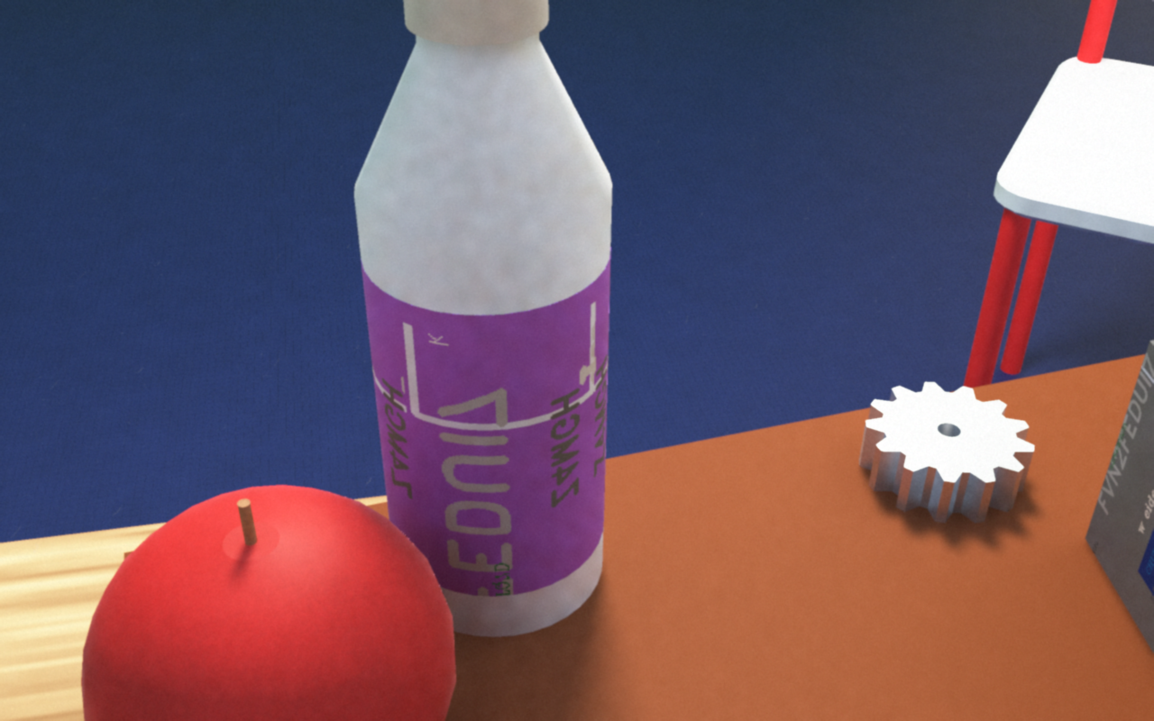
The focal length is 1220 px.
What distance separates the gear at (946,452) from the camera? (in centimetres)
approximately 36.1 cm
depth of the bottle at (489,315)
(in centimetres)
approximately 26.5 cm
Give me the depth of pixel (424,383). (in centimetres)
approximately 27.9 cm
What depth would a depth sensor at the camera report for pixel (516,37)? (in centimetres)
approximately 24.7 cm
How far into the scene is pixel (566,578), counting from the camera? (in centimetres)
approximately 31.9 cm
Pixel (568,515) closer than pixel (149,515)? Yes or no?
yes
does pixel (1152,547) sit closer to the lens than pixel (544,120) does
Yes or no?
no
